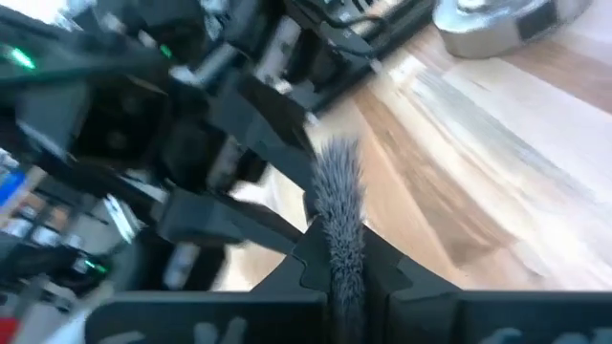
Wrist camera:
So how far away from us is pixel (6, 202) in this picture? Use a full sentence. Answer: The depth of pixel (6, 202) is 89.5 inches.
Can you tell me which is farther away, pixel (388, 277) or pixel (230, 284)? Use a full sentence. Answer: Looking at pixel (388, 277) and pixel (230, 284), the one further back is pixel (230, 284).
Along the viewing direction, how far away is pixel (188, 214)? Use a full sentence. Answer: Along the camera's viewing axis, pixel (188, 214) is 6.0 inches out.
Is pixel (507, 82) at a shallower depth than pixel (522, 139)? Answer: no
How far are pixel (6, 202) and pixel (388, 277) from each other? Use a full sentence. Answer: The real-world distance between pixel (6, 202) and pixel (388, 277) is approximately 124.0 inches.
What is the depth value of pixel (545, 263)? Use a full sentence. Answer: Relative to the camera, pixel (545, 263) sits at a depth of 6.7 inches.
